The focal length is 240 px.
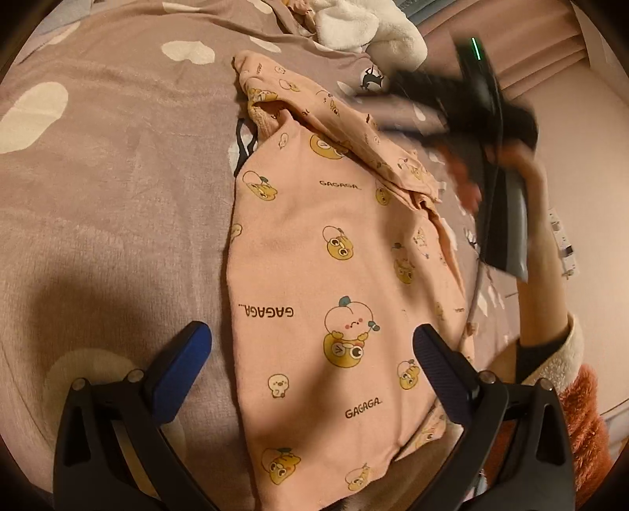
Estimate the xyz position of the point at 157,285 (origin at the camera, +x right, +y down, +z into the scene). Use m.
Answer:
(-0.073, 0.013, 0.092)

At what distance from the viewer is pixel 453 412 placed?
0.205 feet

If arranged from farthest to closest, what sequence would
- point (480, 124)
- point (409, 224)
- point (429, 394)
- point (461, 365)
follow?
1. point (409, 224)
2. point (429, 394)
3. point (480, 124)
4. point (461, 365)

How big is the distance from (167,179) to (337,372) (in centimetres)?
15.1

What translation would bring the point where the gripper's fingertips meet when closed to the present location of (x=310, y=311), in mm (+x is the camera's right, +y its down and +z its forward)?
(-3, -3, 9)

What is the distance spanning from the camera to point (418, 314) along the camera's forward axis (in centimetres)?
21.3

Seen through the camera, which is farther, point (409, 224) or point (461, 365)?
point (409, 224)

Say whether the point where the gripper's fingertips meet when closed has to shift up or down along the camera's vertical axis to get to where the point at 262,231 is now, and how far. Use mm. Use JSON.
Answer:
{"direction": "up", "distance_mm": 50}

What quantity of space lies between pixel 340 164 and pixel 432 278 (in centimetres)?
16.6

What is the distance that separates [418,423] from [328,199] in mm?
221

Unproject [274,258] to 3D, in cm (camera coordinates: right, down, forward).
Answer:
(-2.4, 0.1, 13.8)

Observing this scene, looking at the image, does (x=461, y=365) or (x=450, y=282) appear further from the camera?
(x=450, y=282)

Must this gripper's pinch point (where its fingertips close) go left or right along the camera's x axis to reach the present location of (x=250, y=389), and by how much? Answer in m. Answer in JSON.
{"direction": "left", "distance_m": 0.031}

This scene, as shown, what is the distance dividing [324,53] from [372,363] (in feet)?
1.748

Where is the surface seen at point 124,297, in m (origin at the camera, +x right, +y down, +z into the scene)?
(-0.084, 0.018, 0.080)

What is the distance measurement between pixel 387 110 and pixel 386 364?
539 millimetres

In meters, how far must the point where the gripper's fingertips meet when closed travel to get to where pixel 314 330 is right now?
0.010

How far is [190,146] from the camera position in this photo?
0.420 ft

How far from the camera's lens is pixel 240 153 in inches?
6.09

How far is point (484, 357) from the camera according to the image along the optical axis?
353mm

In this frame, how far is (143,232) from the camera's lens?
9.5 cm

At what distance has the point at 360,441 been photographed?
0.417 feet

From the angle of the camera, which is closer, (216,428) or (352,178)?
(216,428)

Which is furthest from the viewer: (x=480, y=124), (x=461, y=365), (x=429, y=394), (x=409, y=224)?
(x=409, y=224)

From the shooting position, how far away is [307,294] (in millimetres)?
143

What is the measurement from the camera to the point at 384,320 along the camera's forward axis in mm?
177

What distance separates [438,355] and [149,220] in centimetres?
14.6
